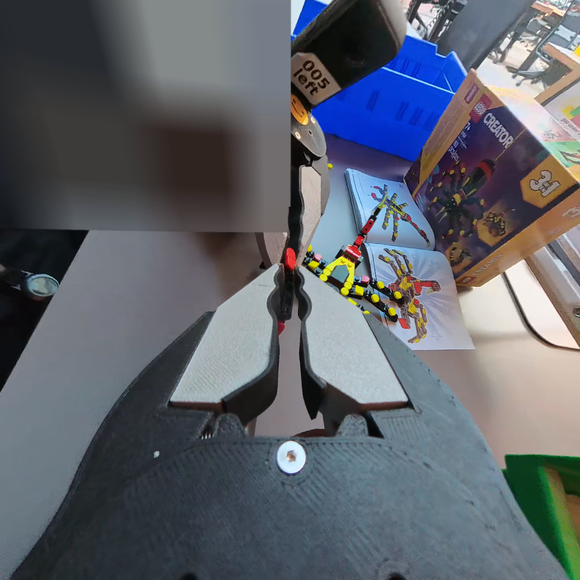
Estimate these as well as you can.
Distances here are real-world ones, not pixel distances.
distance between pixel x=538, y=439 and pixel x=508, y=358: 7.4 centimeters.
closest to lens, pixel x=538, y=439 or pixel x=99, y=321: Pixel x=99, y=321.
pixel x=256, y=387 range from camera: 6.8 centimeters.
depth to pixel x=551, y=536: 14.2 centimeters.
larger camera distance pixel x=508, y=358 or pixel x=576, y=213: Pixel x=508, y=358.
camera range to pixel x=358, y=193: 32.7 centimeters.
